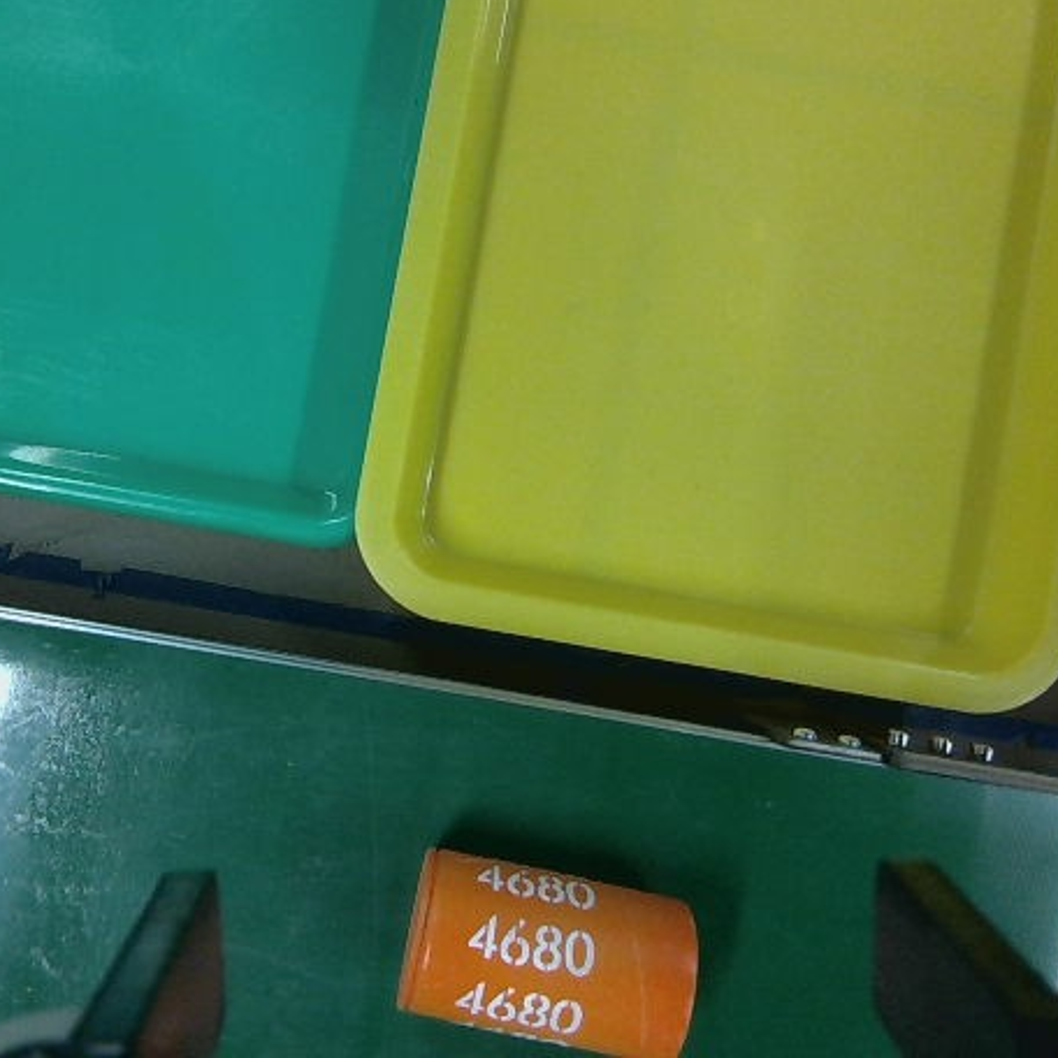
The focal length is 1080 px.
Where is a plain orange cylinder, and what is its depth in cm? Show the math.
Pixel: (525, 952)
Edges: (412, 928), (694, 985)
Span in the image = sqrt((694 - 412)**2 + (985 - 928)**2) = 288 px
True span ~ 8.4 cm
Depth = focal length * true span / span in the image = 1080 * 8.4 / 288 = 31.5 cm
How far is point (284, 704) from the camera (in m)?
0.336
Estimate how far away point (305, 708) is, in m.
0.336
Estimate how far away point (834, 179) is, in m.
0.411
